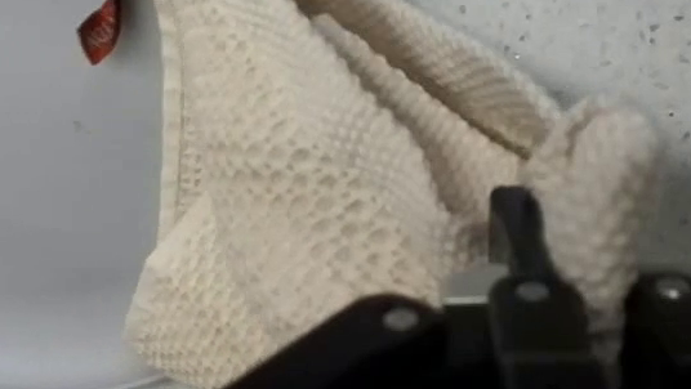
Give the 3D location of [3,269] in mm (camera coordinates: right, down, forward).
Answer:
(-120, 26, 337)

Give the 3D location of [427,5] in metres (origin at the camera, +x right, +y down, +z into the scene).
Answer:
(0.026, -0.060, 0.295)

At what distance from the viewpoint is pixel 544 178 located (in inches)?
6.25

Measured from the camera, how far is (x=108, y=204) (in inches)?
12.84

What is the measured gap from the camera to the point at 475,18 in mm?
296

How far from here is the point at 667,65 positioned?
29.6 centimetres

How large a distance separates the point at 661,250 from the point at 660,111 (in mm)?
49

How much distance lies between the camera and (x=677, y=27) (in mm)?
291

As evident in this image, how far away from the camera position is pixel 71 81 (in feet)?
1.027

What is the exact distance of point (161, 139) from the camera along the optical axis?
12.08 inches

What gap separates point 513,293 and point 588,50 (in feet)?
0.607

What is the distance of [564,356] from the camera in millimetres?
107

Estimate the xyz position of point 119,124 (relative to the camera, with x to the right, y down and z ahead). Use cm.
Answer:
(-7.5, -2.4, 31.6)

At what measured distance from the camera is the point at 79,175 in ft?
1.063
